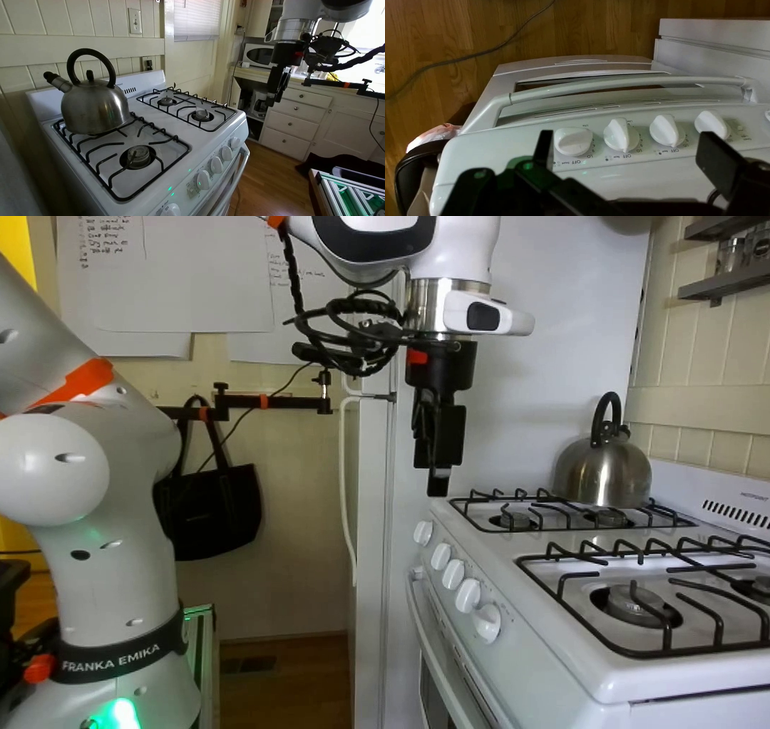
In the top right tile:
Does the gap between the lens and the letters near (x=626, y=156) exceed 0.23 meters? Yep.
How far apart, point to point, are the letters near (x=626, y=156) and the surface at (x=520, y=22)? 0.933 meters.
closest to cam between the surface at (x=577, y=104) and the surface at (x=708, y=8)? The surface at (x=577, y=104).
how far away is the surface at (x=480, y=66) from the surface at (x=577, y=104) 0.802 meters.
